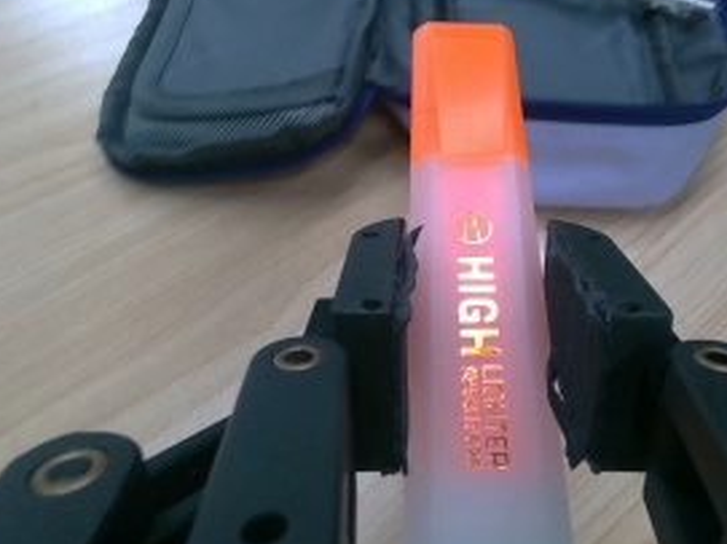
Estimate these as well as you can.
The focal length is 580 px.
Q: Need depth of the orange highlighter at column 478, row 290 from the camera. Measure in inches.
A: 3.9
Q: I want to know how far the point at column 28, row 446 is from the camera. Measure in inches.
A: 6.8
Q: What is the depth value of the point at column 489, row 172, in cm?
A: 11.2
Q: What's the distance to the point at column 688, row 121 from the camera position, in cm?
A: 17.9
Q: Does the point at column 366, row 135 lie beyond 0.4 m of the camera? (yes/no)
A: No
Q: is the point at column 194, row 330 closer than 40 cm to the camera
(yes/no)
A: Yes
